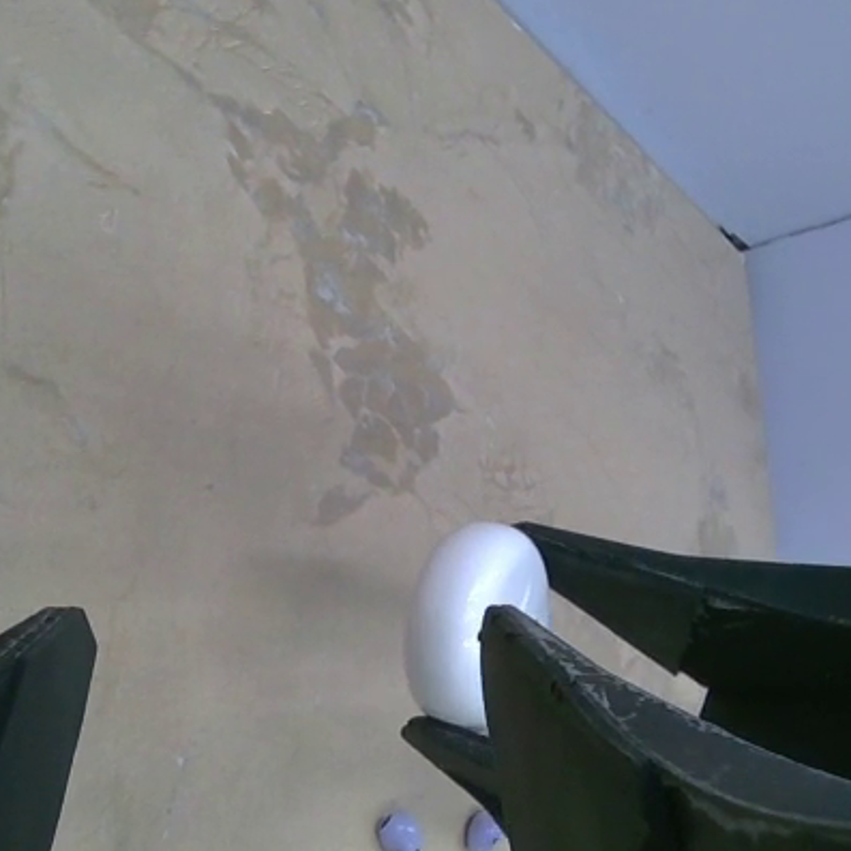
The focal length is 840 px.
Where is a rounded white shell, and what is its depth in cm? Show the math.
Position in the image: (487, 564)
Endpoints: (419, 706), (523, 534)
Size in the image = sqrt((523 - 419)**2 + (706 - 534)**2) = 201 px
True size ~ 4.6 cm
Distance from the camera = focal length * true size / size in the image = 840 * 4.6 / 201 = 19.2 cm
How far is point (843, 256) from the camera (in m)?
0.772
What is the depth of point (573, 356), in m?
0.505
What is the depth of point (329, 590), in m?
0.324
